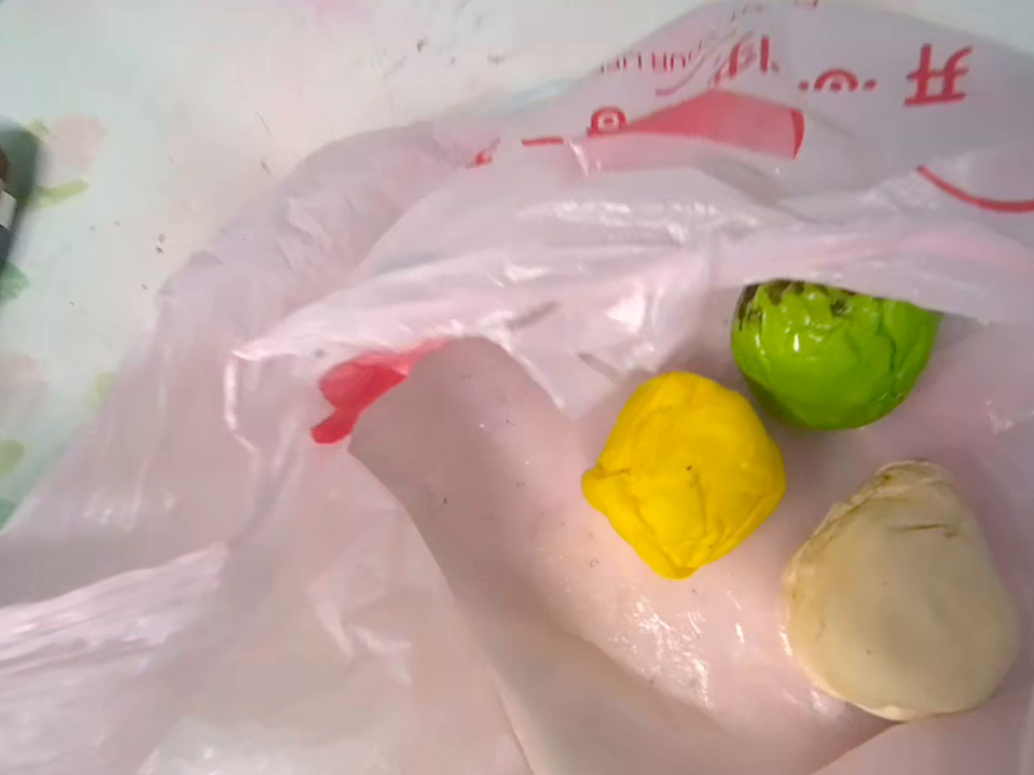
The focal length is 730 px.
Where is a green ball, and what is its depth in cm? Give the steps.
Location: (831, 354)
Endpoints: (731, 339), (918, 379)
Apparent size = √((918 − 731)² + (379 − 339)²) = 191 px
True size ≈ 6.4 cm
Distance from the camera = focal length × true size / apparent size = 730 × 6.4 / 191 = 24.5 cm
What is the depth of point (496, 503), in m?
0.315
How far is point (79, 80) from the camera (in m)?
0.436
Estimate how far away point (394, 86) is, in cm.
40.0
